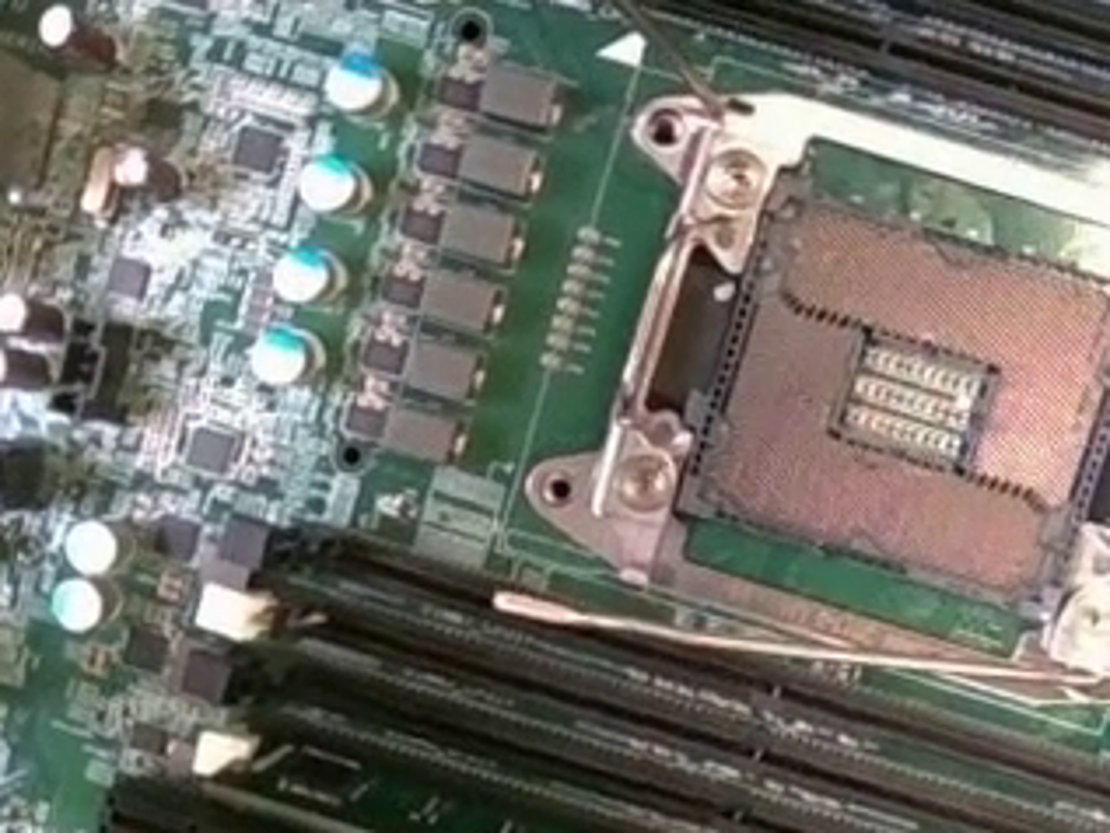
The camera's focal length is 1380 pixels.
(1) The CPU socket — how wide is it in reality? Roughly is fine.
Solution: approximately 59 mm
